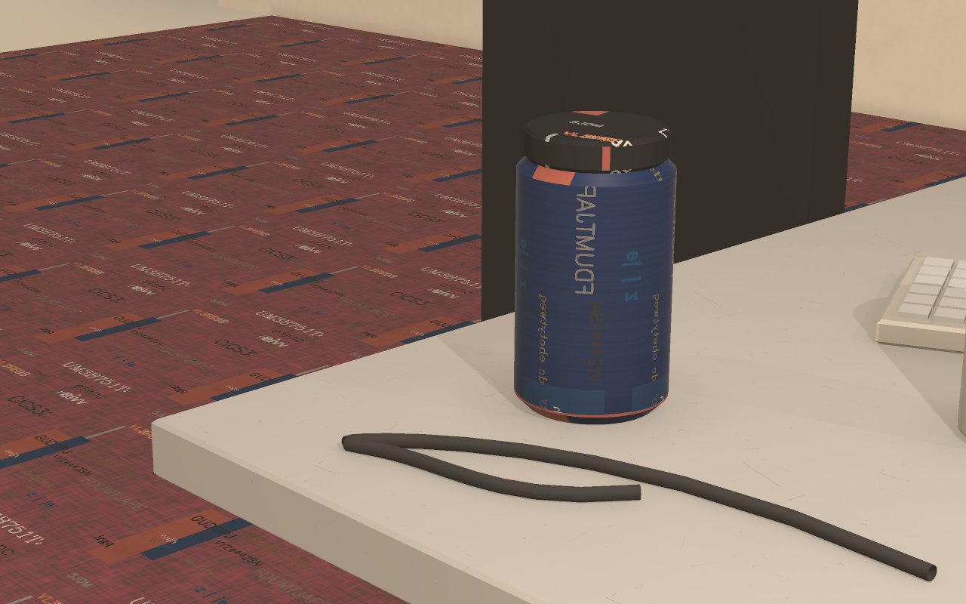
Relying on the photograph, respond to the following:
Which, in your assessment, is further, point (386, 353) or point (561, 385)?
point (386, 353)

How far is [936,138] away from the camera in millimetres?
4583

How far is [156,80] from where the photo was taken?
5.220 meters

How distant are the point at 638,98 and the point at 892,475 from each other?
5.190 ft

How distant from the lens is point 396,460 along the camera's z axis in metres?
0.849

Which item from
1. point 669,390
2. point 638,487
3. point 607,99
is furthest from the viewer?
point 607,99

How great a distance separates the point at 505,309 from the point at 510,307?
1.2 centimetres

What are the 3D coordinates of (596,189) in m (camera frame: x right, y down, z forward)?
(0.052, -0.052, 0.856)

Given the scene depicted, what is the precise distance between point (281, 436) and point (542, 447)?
125 mm

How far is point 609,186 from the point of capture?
0.856 m

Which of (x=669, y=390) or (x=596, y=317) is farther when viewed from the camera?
(x=669, y=390)

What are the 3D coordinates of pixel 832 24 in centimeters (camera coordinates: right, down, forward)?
(40.6, -32.2, 217.7)

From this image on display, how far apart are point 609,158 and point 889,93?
4080 mm

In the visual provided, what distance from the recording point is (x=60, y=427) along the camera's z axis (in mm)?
2755

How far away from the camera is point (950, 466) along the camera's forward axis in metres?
0.851

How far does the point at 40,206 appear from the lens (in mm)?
3937

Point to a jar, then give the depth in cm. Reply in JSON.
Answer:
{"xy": [594, 266], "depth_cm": 86.7}

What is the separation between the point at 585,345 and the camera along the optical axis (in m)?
0.879
